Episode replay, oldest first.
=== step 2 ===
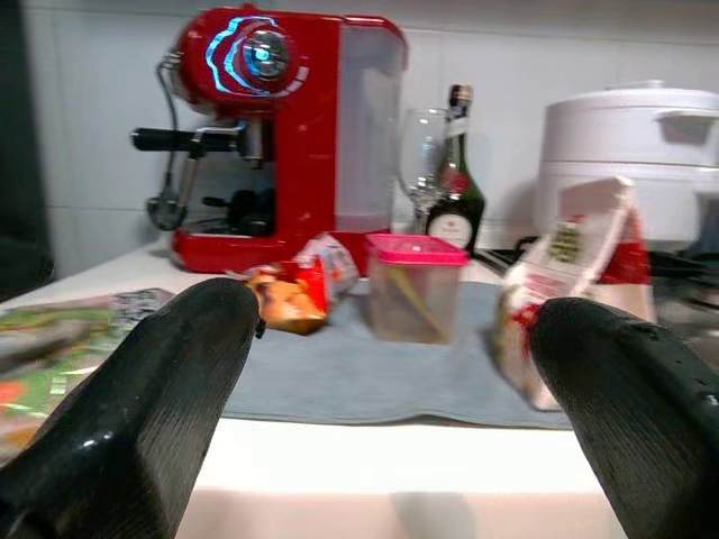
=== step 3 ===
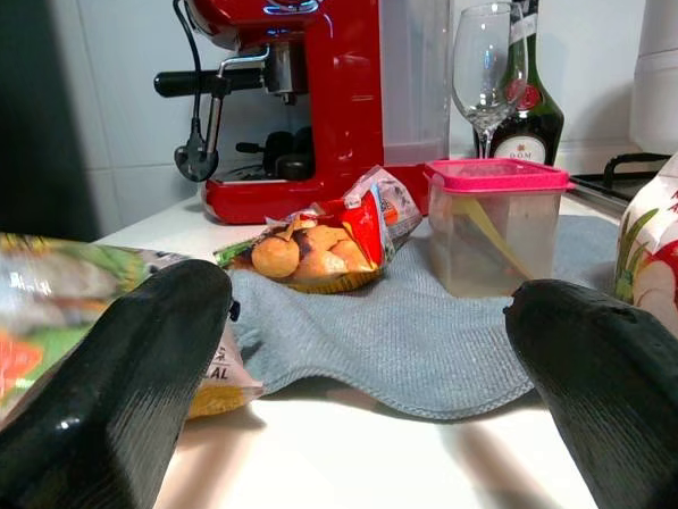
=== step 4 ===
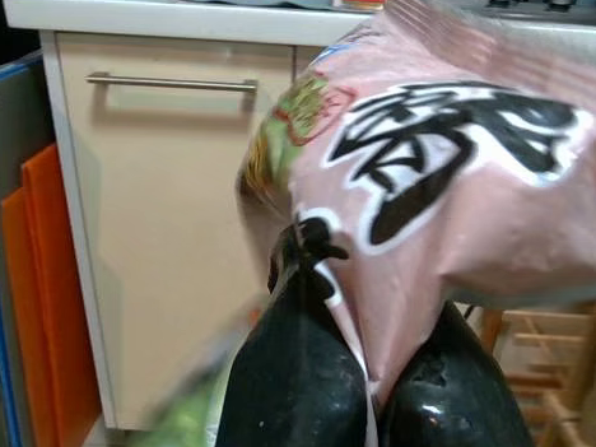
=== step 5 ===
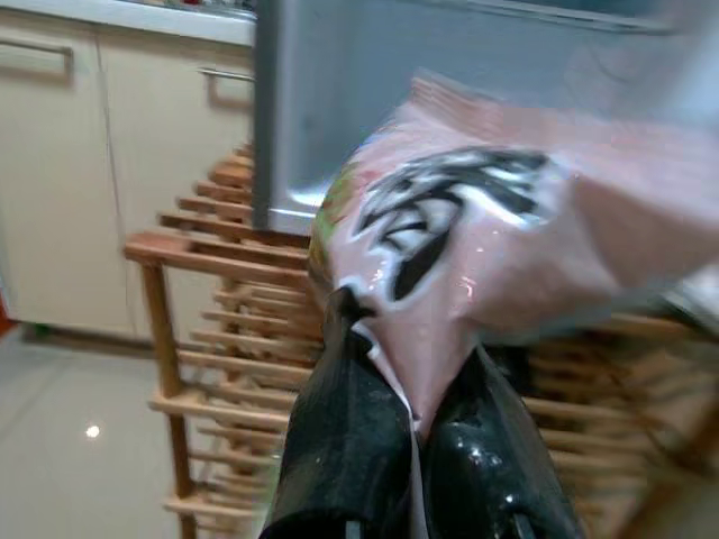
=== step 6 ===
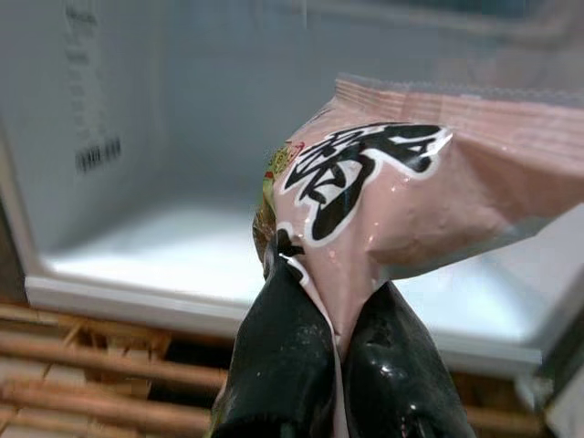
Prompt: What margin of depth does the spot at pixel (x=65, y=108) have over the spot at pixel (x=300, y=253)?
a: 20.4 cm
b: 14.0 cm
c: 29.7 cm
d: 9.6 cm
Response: a

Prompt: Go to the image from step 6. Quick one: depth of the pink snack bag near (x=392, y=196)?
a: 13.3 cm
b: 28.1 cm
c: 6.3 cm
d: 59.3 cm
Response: c

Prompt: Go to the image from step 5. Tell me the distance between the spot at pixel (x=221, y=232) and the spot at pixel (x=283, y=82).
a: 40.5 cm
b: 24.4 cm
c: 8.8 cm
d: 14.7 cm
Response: d

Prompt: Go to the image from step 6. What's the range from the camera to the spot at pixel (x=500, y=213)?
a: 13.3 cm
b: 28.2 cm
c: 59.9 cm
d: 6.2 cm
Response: d

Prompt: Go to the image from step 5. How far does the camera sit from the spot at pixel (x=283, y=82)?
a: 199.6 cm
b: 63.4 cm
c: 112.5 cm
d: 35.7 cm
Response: d

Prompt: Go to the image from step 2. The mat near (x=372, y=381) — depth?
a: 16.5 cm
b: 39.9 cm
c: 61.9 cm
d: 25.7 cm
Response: d

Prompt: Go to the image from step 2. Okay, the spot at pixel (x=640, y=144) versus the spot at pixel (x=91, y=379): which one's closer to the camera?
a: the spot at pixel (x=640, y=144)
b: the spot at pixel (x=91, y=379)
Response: b

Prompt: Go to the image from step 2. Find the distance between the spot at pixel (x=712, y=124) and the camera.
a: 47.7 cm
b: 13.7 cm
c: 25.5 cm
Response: a

